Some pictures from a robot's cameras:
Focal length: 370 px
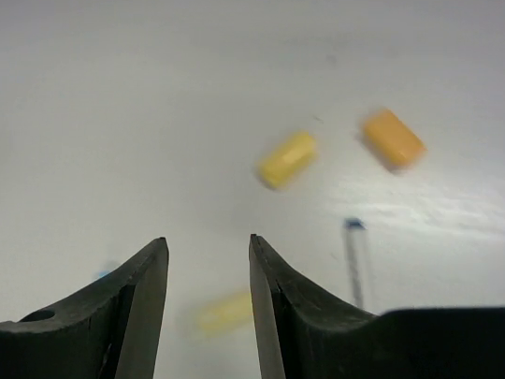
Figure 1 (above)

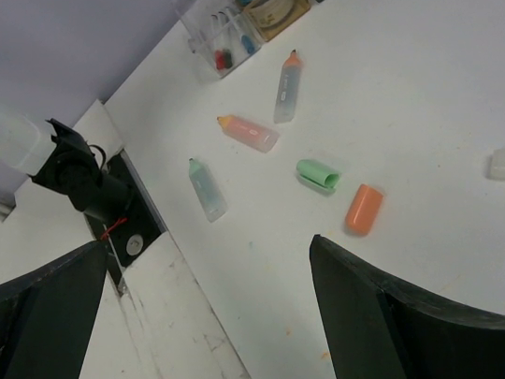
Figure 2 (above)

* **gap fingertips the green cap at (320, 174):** 237 mm
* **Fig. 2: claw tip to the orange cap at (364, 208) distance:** 217 mm
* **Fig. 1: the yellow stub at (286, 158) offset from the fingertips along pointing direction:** 117 mm
